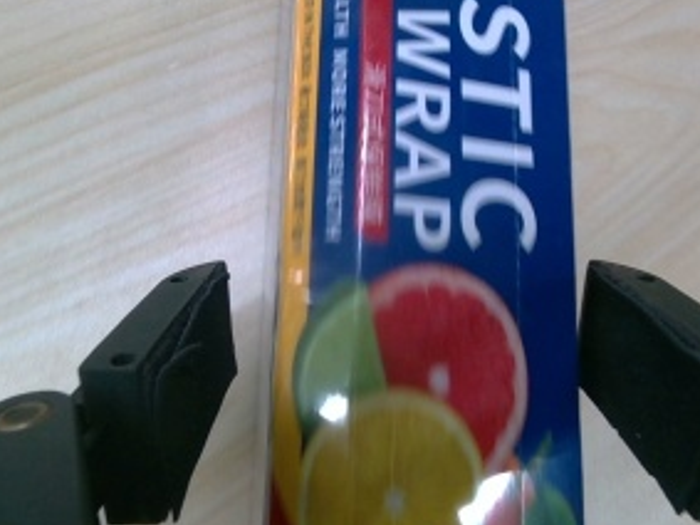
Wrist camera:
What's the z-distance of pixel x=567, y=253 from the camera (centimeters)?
Roughly 8.5 centimetres
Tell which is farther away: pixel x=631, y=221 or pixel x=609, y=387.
Pixel x=631, y=221
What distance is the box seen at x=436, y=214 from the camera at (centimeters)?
Roughly 9.5 centimetres
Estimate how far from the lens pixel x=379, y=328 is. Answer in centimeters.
Roughly 9.4 centimetres
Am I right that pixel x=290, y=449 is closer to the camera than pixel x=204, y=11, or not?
Yes
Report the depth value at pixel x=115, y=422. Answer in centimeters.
Roughly 6.6 centimetres
